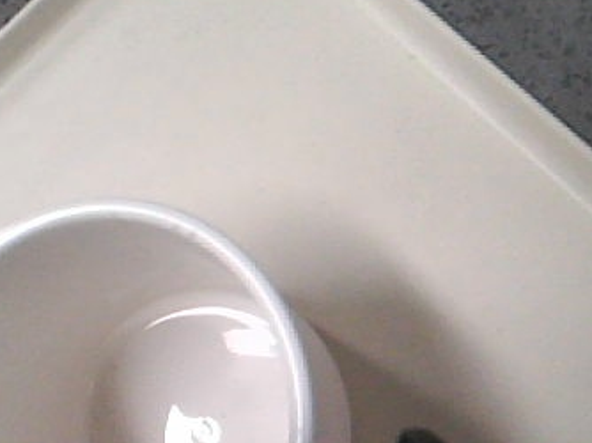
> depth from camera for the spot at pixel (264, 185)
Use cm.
Seen from the camera, the spot at pixel (264, 185) lies at a depth of 27.3 cm.
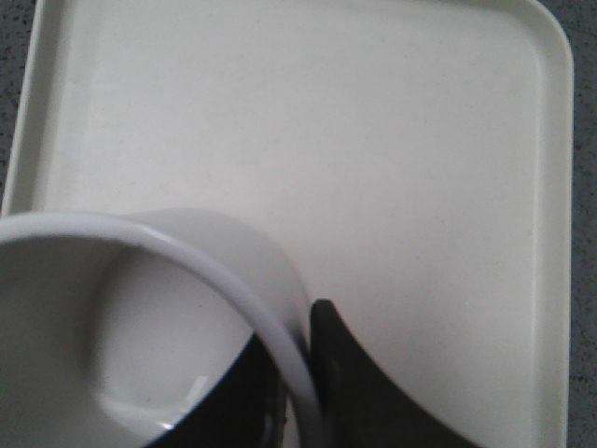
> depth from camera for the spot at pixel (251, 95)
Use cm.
Seen from the camera, the spot at pixel (251, 95) lies at a depth of 19.3 cm.
